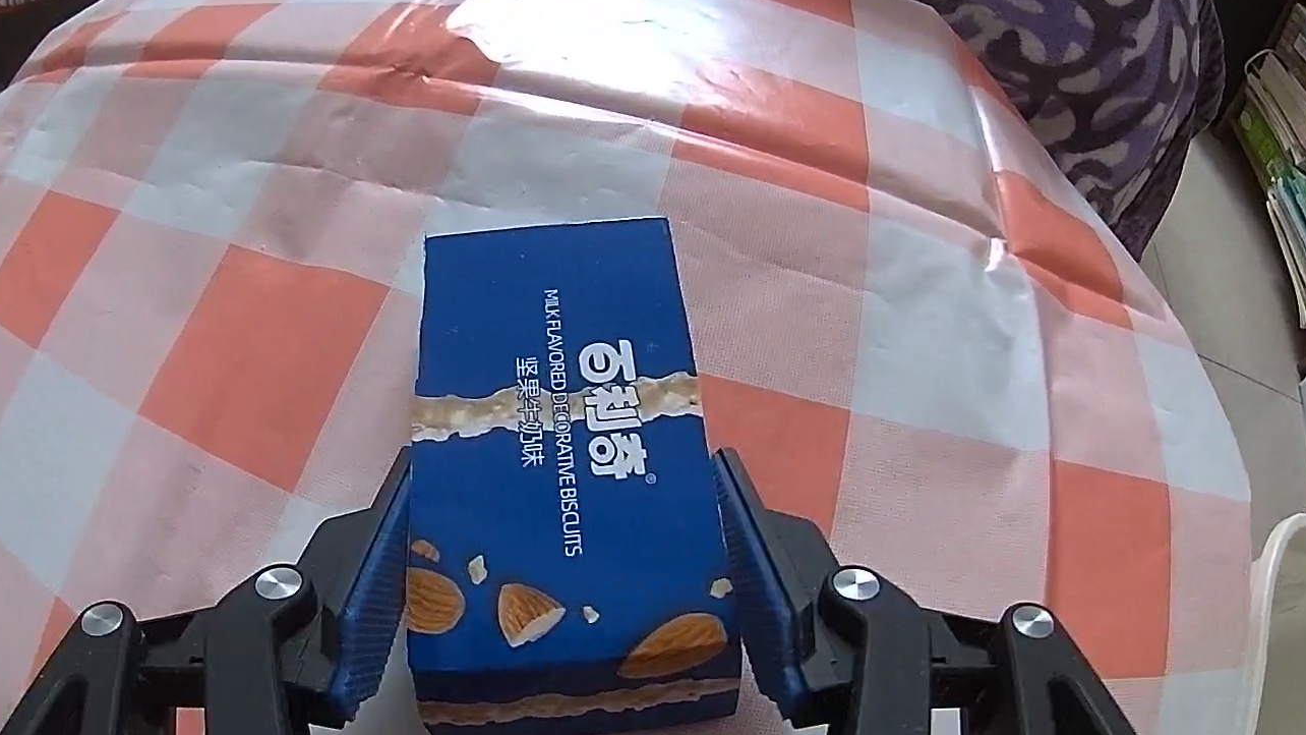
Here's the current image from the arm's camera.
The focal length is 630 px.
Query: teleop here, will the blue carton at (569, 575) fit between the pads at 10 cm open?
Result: Yes
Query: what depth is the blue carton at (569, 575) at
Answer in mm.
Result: 96 mm
